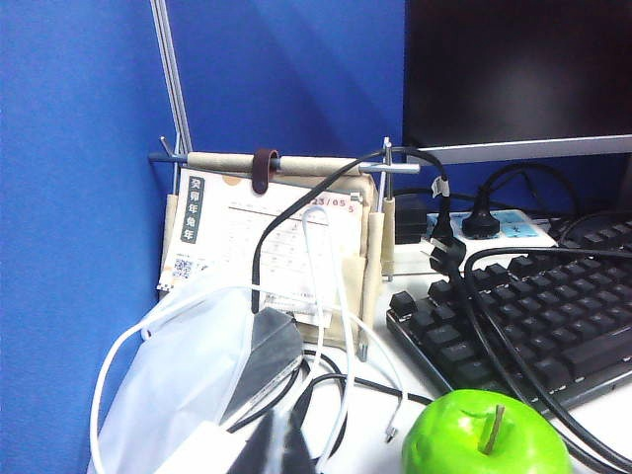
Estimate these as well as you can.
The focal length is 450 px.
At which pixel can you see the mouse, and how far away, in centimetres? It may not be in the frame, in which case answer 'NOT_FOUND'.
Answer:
NOT_FOUND
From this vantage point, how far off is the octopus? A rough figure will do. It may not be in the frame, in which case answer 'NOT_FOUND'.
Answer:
NOT_FOUND
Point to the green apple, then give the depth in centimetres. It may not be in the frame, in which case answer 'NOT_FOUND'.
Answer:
(x=486, y=438), 22 centimetres
